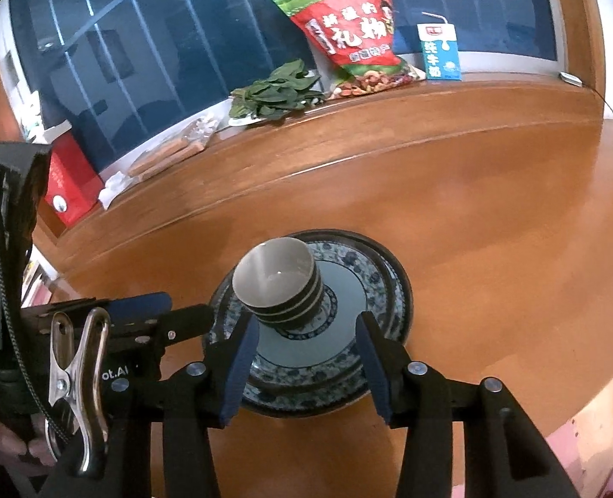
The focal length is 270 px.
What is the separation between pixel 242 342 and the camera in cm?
9.4

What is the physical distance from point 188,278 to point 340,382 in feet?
0.790

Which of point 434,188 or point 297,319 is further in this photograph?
point 434,188

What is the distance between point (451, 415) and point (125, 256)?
1.717ft

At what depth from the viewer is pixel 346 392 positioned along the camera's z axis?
5.80 inches

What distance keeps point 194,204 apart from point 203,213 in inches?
0.99

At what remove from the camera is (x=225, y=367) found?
79 mm

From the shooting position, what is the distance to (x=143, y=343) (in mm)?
88

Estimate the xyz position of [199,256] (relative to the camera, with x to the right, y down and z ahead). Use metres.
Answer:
(-0.144, 0.010, 0.336)

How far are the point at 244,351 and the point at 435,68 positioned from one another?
19.24 inches

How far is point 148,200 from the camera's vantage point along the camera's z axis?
0.398m

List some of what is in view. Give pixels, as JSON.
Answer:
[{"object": "windows", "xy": [145, 56]}]

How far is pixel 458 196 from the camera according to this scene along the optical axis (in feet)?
0.898

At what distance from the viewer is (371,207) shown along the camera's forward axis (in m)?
0.302

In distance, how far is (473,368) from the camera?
0.149 m

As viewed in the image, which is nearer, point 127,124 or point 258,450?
point 258,450

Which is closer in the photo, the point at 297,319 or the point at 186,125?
the point at 297,319

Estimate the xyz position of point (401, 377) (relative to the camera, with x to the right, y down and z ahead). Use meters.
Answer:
(0.031, 0.042, 0.074)
